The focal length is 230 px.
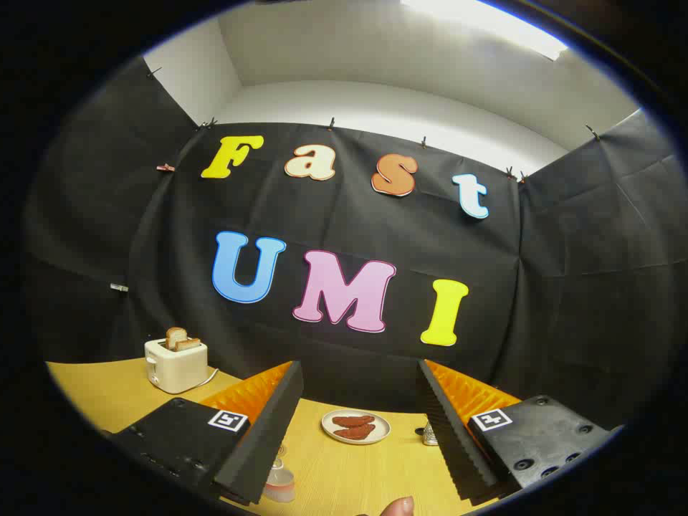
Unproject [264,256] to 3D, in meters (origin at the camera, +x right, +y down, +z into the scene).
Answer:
(-0.311, -0.007, 0.886)

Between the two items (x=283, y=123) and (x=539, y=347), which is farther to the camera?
(x=283, y=123)

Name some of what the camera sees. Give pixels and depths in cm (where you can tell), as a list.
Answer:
- plate [356,428]: 49.9 cm
- bottle [279,484]
- toaster [176,364]
- yellow table [358,473]

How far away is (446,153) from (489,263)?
2.292ft

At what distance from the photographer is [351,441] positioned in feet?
1.393

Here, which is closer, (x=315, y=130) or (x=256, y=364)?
(x=256, y=364)

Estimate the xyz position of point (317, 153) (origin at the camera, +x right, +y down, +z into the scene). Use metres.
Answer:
(-0.140, -0.582, 1.030)

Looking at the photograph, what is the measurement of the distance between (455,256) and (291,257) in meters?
0.649

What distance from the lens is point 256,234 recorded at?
0.911 m

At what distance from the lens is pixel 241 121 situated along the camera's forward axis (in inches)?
48.91

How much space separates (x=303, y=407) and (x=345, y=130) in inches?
55.44

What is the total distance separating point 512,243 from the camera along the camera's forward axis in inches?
34.97

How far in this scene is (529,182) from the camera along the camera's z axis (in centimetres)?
92.6

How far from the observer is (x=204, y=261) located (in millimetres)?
893

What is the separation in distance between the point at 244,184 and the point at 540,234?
1.401 meters

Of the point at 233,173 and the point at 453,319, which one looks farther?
the point at 233,173

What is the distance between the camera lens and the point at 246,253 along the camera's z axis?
0.893 meters

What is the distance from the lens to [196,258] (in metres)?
0.898
